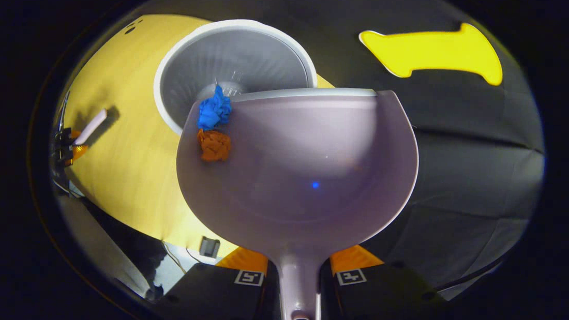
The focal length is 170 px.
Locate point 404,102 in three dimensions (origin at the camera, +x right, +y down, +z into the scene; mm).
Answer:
(325, -179, 338)

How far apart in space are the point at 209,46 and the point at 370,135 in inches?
11.49

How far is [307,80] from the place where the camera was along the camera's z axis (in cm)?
23.6

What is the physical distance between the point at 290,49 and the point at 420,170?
1.783 ft

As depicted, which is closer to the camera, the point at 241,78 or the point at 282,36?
the point at 282,36

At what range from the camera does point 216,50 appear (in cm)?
21.9

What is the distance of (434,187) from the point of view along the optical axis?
370 mm

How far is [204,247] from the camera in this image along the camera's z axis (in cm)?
31.9

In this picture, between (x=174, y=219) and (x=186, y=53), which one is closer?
(x=186, y=53)

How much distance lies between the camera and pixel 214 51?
0.712 feet

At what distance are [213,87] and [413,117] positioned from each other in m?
0.56

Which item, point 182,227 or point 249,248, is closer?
point 249,248

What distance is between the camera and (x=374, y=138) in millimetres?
144

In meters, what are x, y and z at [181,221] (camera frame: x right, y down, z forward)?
(-0.283, 0.187, 0.355)

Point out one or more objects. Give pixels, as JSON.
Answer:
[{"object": "dustpan", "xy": [301, 174]}, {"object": "broom handle", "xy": [92, 125]}, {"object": "white garbage bin", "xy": [234, 65]}, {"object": "blue paper ball", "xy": [214, 110]}, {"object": "desktop", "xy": [120, 138]}, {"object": "orange paper ball", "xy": [214, 145]}]

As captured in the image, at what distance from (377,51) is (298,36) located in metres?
0.19

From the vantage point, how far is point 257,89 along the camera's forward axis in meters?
0.36

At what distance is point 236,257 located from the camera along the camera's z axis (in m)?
0.09
